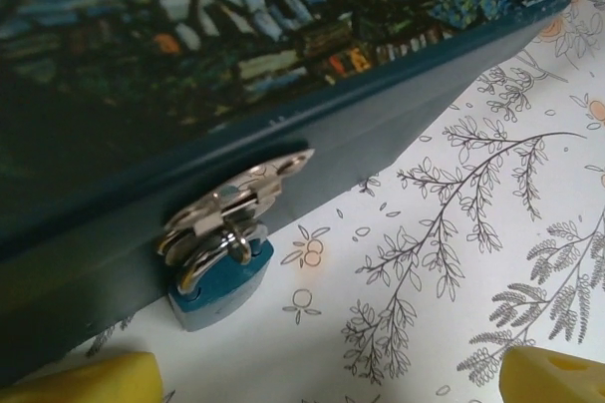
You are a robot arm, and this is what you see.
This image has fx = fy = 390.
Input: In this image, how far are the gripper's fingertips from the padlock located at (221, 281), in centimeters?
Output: The fingertips are 3.4 cm from the padlock located at (221, 281).
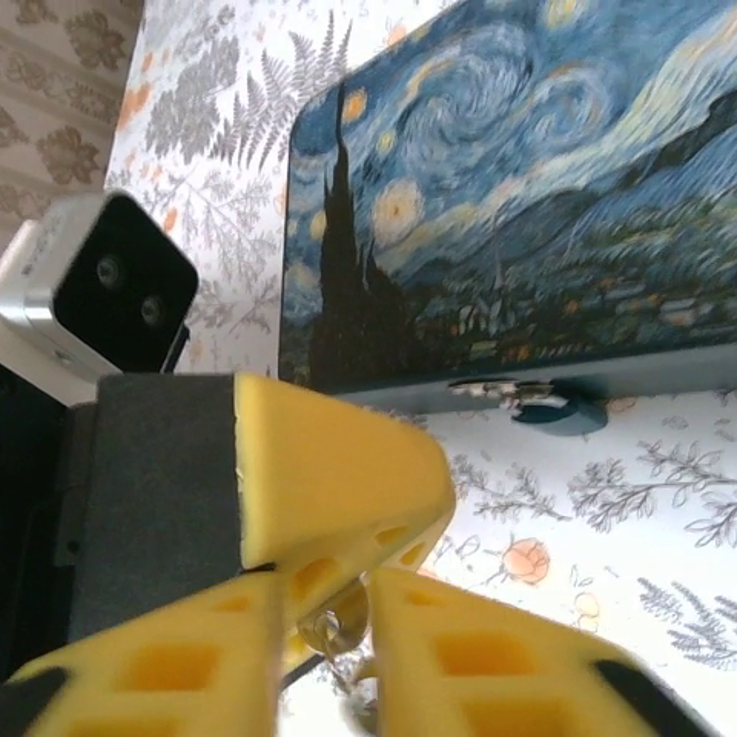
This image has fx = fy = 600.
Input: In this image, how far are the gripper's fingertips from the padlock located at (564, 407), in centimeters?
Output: The fingertips are 13.4 cm from the padlock located at (564, 407).
